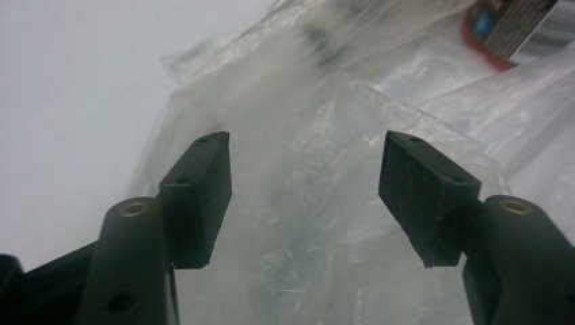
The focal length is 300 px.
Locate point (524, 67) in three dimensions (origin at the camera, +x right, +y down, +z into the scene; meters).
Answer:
(0.121, -0.049, 0.149)

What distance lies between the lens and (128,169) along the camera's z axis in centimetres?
15.8

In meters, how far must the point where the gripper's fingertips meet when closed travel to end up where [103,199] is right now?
0.12

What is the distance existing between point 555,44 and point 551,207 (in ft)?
0.24

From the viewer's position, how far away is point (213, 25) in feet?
0.64

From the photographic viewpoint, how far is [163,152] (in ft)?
0.53

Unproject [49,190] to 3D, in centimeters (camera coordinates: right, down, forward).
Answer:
(-12.9, 1.5, 15.7)

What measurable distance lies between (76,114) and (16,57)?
0.246 ft

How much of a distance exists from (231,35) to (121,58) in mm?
74

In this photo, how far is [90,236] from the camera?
145 mm

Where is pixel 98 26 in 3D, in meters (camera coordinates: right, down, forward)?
(-0.134, -0.096, 0.206)

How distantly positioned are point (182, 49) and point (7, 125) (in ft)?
0.37

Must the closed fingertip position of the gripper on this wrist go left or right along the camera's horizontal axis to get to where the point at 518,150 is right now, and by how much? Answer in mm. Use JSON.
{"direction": "right", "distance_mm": 96}

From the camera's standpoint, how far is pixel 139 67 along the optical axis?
187 mm

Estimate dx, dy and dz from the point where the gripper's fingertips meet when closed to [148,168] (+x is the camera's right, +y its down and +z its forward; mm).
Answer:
(-85, 1, 46)

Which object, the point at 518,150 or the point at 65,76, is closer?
the point at 518,150

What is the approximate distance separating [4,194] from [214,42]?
0.479ft

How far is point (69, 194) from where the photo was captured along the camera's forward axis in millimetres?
155

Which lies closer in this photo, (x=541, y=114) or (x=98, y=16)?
(x=541, y=114)

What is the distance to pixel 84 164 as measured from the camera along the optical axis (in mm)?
162

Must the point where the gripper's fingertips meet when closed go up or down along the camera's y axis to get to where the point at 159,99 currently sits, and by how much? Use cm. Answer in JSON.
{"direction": "up", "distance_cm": 4.0}

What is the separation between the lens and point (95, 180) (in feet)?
0.52

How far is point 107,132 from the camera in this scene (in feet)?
0.56
